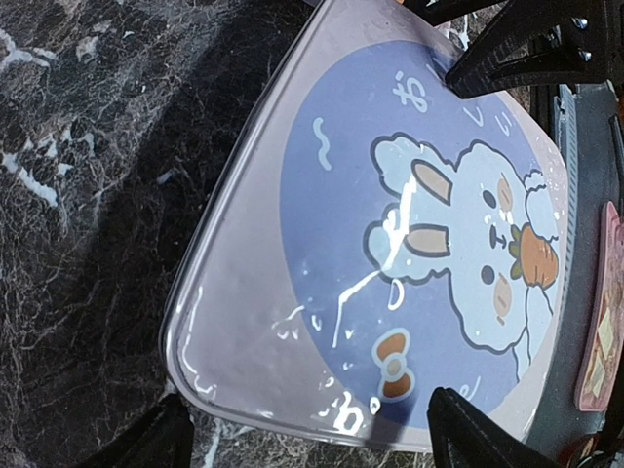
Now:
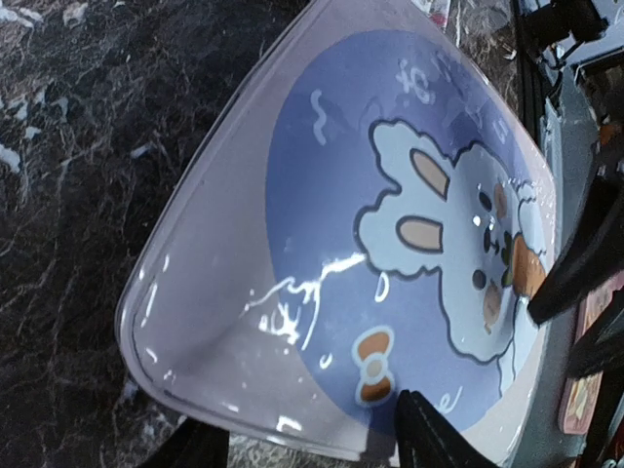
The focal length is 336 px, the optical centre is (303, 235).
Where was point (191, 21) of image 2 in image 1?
[199, 44]
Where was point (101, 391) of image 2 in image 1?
[147, 388]
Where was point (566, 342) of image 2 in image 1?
[583, 321]
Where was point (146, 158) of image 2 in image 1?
[171, 183]
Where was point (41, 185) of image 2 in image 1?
[79, 216]
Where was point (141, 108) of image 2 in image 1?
[162, 136]
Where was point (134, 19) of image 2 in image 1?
[144, 48]
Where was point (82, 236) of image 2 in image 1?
[121, 258]
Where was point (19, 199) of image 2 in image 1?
[61, 230]
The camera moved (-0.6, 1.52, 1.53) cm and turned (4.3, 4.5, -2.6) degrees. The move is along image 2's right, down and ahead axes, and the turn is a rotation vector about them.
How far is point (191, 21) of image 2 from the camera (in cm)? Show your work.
Match in image 1: (199, 44)
Lens distortion: too large to triangulate
Depth by eye ~ 13.6 cm
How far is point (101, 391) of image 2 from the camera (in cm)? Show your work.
Match in image 1: (147, 388)
Lens distortion: too large to triangulate
Depth by eye ~ 10.3 cm
